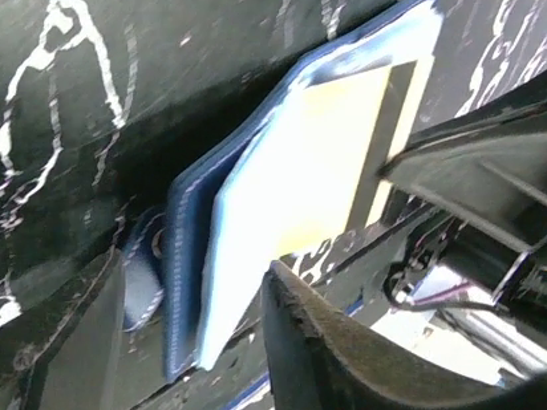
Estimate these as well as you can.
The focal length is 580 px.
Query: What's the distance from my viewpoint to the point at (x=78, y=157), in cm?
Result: 13.4 centimeters
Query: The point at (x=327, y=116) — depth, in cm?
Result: 19.3 centimeters
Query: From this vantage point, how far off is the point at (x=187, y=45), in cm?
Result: 14.3 centimeters
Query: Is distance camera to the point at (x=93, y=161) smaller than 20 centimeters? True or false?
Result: true
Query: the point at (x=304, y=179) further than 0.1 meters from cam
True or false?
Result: true
